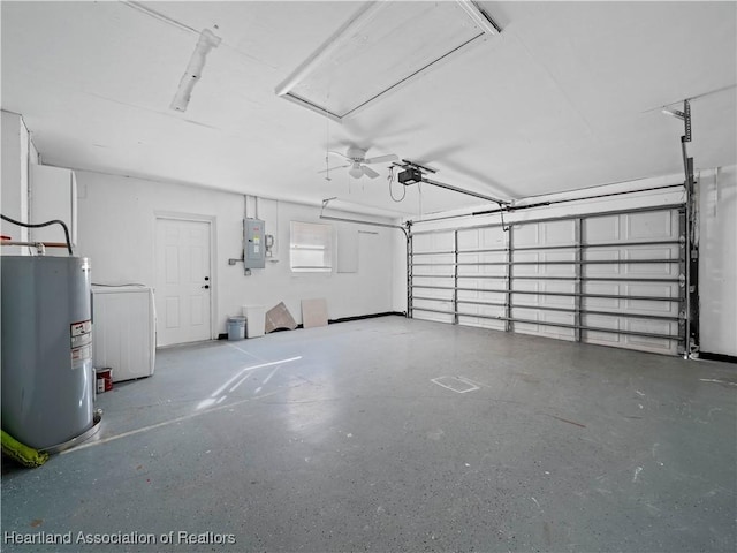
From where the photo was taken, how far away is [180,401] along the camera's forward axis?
310 cm

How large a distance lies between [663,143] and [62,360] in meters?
6.04

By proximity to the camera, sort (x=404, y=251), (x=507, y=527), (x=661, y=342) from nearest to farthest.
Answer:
(x=507, y=527) → (x=661, y=342) → (x=404, y=251)

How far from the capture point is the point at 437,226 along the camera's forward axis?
26.5 ft

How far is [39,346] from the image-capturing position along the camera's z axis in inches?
83.9

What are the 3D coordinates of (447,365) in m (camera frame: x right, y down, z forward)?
(1.05, 1.19, 4.27)

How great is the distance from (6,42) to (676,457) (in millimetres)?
5147

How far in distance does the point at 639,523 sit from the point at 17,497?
332 cm

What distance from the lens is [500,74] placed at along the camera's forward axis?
7.90 ft

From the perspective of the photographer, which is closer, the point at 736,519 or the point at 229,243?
the point at 736,519

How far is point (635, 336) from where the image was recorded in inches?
206

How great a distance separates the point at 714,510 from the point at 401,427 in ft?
5.87

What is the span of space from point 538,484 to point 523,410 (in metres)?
1.08

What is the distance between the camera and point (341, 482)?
1.91 meters

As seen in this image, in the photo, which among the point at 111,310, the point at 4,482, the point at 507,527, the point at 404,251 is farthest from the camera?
the point at 404,251

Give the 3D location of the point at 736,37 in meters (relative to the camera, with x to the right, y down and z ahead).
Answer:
(2.30, -1.49, 2.00)

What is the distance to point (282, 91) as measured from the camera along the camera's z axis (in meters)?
2.47

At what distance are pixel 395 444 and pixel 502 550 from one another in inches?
38.3

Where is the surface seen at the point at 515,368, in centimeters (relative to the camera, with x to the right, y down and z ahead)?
(191, 119, 418)

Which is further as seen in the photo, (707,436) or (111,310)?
(111,310)

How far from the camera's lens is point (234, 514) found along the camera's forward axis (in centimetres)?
166

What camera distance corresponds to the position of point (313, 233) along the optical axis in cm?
738

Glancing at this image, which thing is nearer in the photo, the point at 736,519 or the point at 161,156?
the point at 736,519
